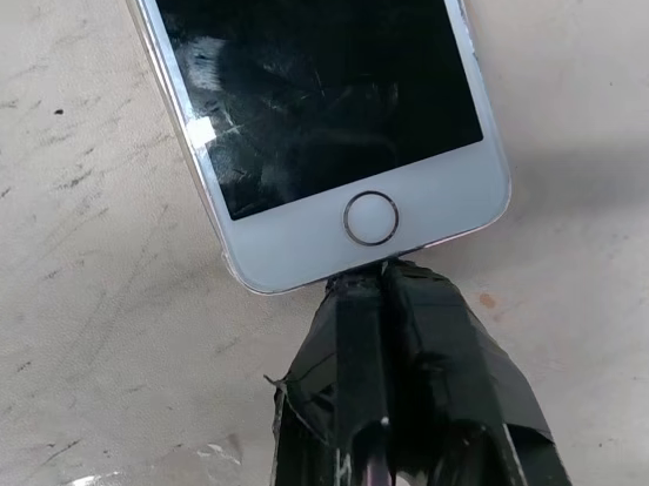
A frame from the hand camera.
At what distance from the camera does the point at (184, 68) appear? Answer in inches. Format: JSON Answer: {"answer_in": 3.3}
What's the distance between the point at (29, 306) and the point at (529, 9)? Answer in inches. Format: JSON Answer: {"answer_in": 4.9}
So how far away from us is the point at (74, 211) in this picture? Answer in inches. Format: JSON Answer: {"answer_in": 3.8}
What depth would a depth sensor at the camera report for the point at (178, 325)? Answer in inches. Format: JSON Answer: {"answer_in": 4.0}
